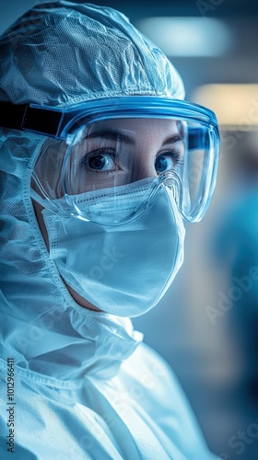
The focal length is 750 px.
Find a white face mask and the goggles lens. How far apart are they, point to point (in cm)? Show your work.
White face mask: at (118, 252), depth ≈ 63.8 cm
Goggles lens: at (131, 165), depth ≈ 63.6 cm
Offset across the image ≈ 7.5 cm
Depth offset = 63.8 − 63.6 = 0.2 cm
Total distance = √(offset across the image² + depth offset²) = √(7.5² + 0.2²) = 7.5 cm
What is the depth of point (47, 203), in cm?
63.4
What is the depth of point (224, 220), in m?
0.836
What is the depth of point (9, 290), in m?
0.664
